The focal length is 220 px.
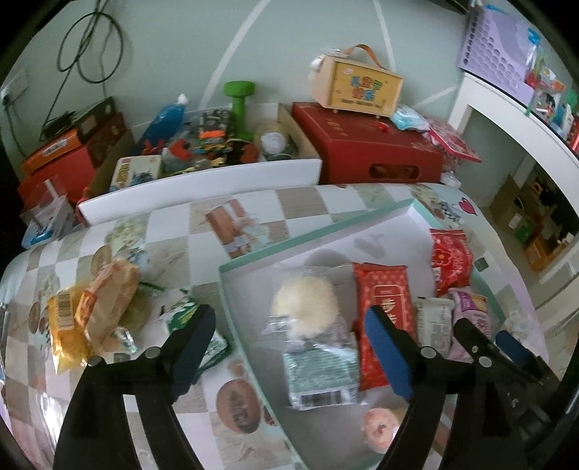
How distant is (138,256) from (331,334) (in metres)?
0.236

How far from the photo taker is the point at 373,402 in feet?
0.533

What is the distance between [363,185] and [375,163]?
0.329 feet

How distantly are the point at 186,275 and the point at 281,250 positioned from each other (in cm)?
11.0

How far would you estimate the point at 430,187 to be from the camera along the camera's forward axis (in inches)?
14.54

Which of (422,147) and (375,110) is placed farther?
(375,110)

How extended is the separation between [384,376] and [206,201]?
29.8 centimetres

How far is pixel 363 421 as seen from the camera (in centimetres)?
15.1

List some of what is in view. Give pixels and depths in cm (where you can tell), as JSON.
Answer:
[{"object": "green pack", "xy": [188, 318]}, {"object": "yellow carry box", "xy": [356, 87], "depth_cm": 40.1}, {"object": "red box", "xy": [369, 152], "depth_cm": 38.2}, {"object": "long red pack", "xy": [384, 307]}, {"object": "pink Swiss roll pack", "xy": [470, 311], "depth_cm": 17.5}, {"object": "green dumbbell", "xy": [239, 101], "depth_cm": 42.4}]

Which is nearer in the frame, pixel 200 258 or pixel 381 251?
pixel 200 258

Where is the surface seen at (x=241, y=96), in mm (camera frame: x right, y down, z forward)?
(-106, -342, 408)

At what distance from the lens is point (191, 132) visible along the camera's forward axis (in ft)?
1.392

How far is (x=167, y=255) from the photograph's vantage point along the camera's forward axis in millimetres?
237

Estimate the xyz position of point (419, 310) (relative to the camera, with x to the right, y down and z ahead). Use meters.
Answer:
(0.137, 0.064, 0.198)

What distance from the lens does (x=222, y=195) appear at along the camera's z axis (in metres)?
0.311

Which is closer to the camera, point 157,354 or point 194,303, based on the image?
point 157,354

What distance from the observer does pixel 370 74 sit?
14.66 inches

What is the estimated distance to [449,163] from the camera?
1.683 feet
